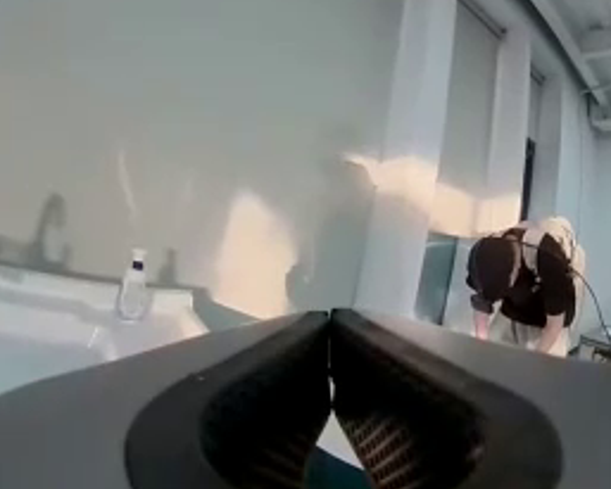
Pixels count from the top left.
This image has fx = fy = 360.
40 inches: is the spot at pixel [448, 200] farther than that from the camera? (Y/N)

Y.

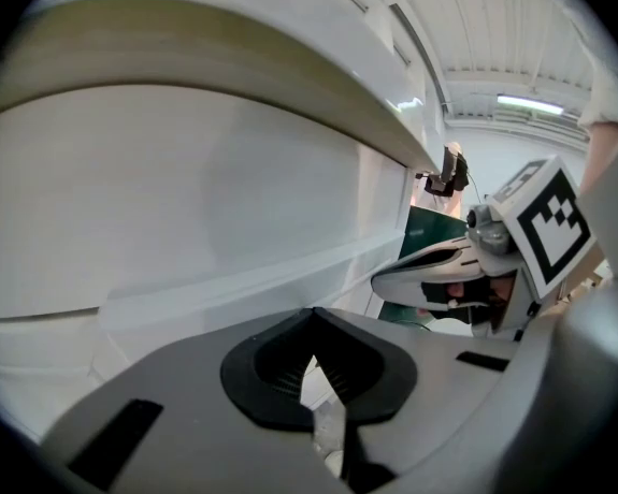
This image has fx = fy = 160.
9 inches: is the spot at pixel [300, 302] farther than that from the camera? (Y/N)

N.

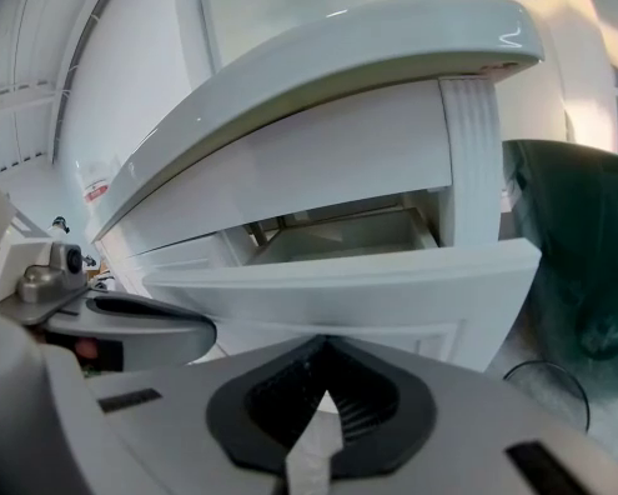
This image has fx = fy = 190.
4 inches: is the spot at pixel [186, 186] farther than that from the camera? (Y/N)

Y.

